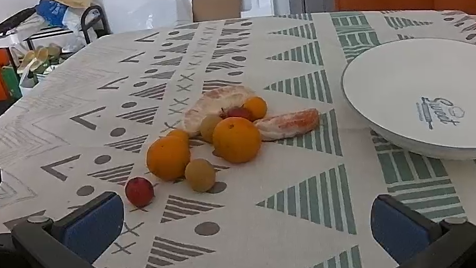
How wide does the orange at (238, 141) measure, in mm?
42
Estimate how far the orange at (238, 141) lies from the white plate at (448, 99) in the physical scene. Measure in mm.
224
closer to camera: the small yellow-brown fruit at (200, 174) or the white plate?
small yellow-brown fruit
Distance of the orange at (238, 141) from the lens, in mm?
330
